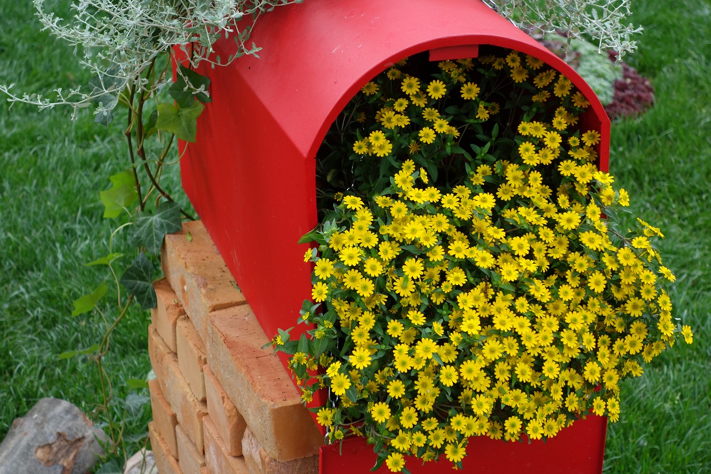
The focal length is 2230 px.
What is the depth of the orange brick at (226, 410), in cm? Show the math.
Edge pixels: (206, 364), (241, 455)
Actual size: about 11.6 cm
Apparent size = sqrt((241 - 206)^2 + (455 - 364)^2) = 97 px
Distance from the camera = focal length * actual size / apparent size = 2230 * 11.6 / 97 = 266.7 cm
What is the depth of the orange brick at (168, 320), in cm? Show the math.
Edge pixels: (163, 279), (176, 352)
Actual size: about 9.7 cm
Apparent size = sqrt((176 - 163)^2 + (352 - 279)^2) = 74 px
Distance from the camera = focal length * actual size / apparent size = 2230 * 9.7 / 74 = 292.3 cm
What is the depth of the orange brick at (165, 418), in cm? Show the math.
Edge pixels: (150, 380), (176, 458)
Actual size: about 11.1 cm
Apparent size = sqrt((176 - 150)^2 + (458 - 380)^2) = 82 px
Distance from the camera = focal length * actual size / apparent size = 2230 * 11.1 / 82 = 301.9 cm
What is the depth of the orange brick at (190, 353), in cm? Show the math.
Edge pixels: (187, 317), (197, 398)
Actual size: about 10.3 cm
Apparent size = sqrt((197 - 187)^2 + (398 - 317)^2) = 82 px
Distance from the camera = focal length * actual size / apparent size = 2230 * 10.3 / 82 = 280.1 cm
